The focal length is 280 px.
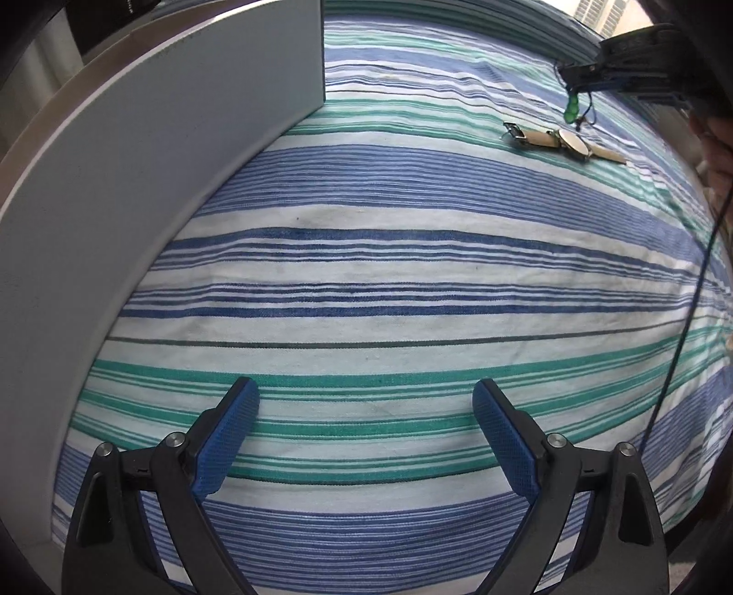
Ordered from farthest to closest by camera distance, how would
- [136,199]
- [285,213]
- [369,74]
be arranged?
[369,74], [285,213], [136,199]

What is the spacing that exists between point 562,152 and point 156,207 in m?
0.308

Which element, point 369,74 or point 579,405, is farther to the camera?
point 369,74

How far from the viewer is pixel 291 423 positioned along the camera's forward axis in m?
0.109

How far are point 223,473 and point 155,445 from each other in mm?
66

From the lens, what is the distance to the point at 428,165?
158mm

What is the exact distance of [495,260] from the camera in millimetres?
140

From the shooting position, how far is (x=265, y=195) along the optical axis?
144 mm

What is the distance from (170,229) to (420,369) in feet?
0.495

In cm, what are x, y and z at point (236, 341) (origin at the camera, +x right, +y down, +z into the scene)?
(-5.8, 1.8, 11.9)

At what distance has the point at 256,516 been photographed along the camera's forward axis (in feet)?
0.306

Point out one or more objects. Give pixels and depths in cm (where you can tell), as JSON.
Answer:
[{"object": "grey open box", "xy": [161, 160], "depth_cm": 9.6}, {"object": "tan-strapped watch", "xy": [566, 143], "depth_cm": 17.5}, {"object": "dark cable", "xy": [687, 321]}]

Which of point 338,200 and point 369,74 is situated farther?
point 369,74

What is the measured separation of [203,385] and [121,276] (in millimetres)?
76

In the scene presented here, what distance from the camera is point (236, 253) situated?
0.132 meters

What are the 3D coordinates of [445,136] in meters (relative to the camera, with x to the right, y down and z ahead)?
(0.058, -0.118, 0.170)

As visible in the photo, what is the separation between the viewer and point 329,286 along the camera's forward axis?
0.129m

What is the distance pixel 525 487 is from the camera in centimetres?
6.0
